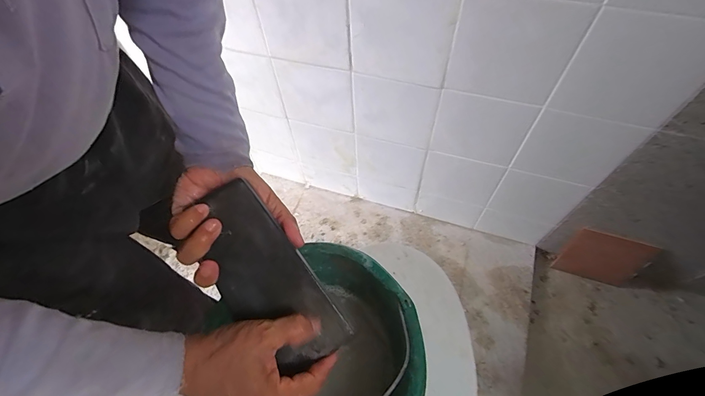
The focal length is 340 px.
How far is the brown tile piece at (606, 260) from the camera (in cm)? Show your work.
Endpoints: (550, 266), (662, 249)
Physical span ≈ 33.0 cm
Span in the image = √((662 − 550)² + (266 − 249)²) = 113 px
Distance = focal length × physical span / span in the image = 340 × 33.0 / 113 = 99.3 cm
